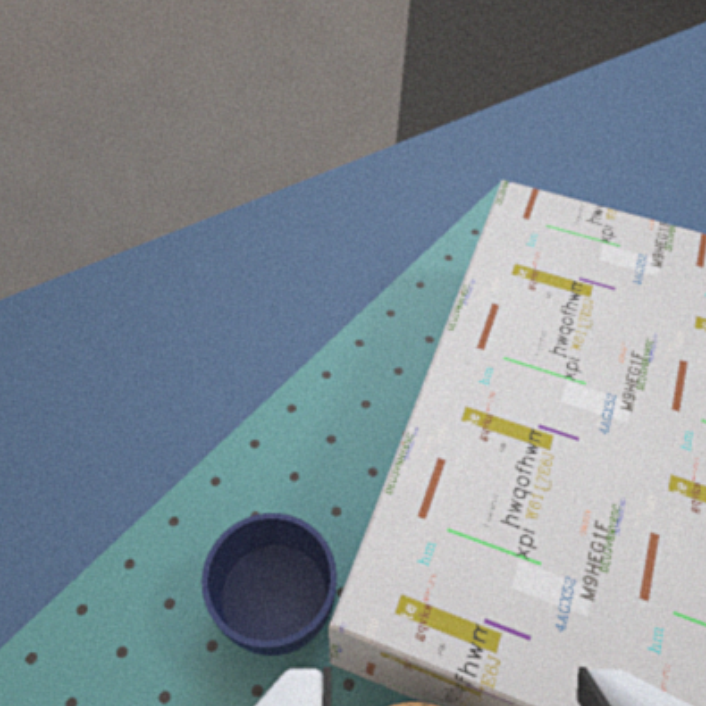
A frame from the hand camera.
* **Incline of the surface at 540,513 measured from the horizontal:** 0°
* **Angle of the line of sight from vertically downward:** 34°
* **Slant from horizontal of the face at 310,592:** 0°
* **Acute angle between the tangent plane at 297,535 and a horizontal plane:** 86°
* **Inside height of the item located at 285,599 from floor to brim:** 1.8 centimetres
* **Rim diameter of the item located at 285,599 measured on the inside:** 3.1 centimetres
